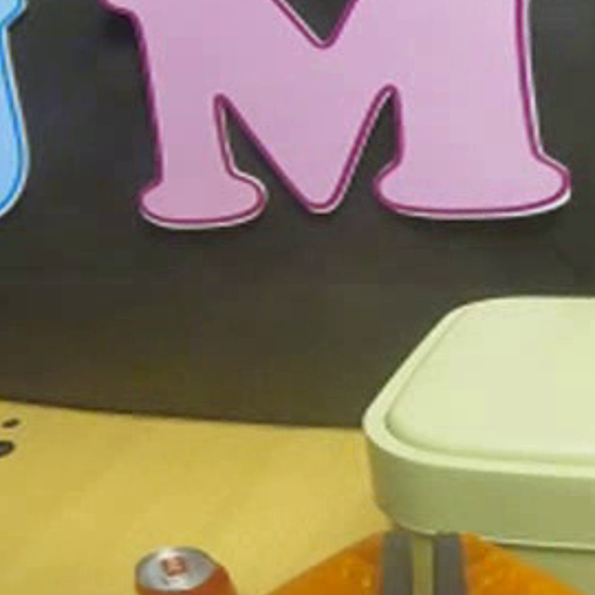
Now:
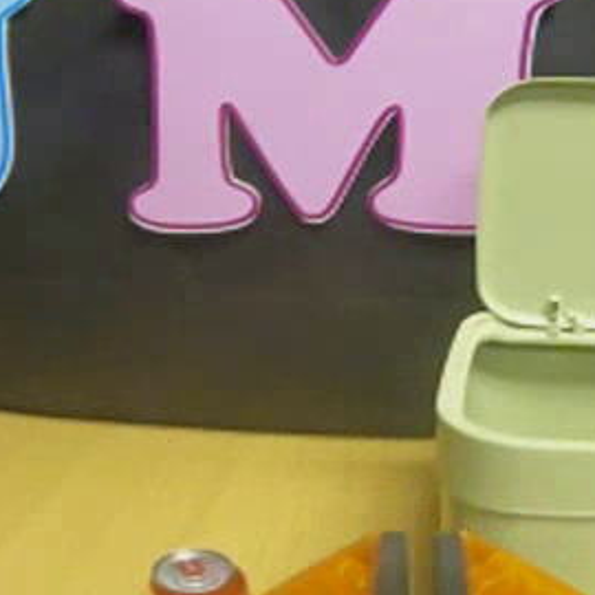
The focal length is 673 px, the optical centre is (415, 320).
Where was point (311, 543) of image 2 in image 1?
[323, 540]
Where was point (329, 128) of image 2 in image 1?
[324, 114]
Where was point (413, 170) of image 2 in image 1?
[415, 153]
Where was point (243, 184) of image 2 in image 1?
[246, 175]
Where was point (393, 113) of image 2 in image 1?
[387, 94]
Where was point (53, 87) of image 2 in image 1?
[57, 90]
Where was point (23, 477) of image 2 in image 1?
[65, 472]
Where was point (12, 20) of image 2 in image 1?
[11, 29]
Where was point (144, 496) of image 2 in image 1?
[174, 491]
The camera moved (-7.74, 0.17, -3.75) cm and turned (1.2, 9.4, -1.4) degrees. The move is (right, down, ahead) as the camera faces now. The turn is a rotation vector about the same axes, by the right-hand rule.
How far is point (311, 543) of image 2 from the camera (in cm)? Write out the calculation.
In image 1: (323, 540)
Lens distortion: too large to triangulate
Depth ≈ 58.3 cm
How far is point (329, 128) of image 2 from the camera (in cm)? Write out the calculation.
In image 1: (324, 114)
Lens distortion: too large to triangulate
Depth ≈ 53.3 cm
